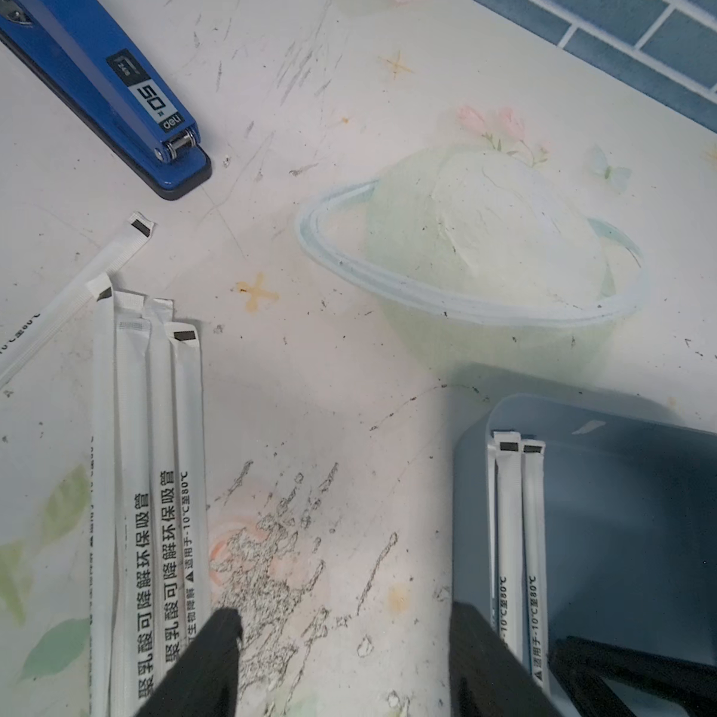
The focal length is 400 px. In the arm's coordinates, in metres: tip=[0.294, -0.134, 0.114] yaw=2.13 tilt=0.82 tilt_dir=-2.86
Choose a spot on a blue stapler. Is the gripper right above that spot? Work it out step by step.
Blue stapler: pixel (106, 82)
Going straight down, the gripper lands at: (280, 565)
Gap right in the picture ≈ -0.098 m
Gap up in the picture ≈ 0.210 m
Picture right, in the arm's axes = (cos(yaw), sin(yaw)) = (cos(2.13), sin(2.13)) = (-0.531, 0.848)
Picture up, in the arm's axes = (-sin(yaw), cos(yaw)) = (-0.848, -0.531)
Move = gap right · picture right + gap up · picture up = -0.098 · (-0.531, 0.848) + 0.210 · (-0.848, -0.531) = (-0.126, -0.195) m
Target = tip + move = (0.294, -0.134) + (-0.126, -0.195) = (0.168, -0.329) m
Distance to move = √((-0.126)² + (-0.195)²) = 0.232 m
Lined up (within 0.02 m)? 0.232 ≥ 0.02, so no
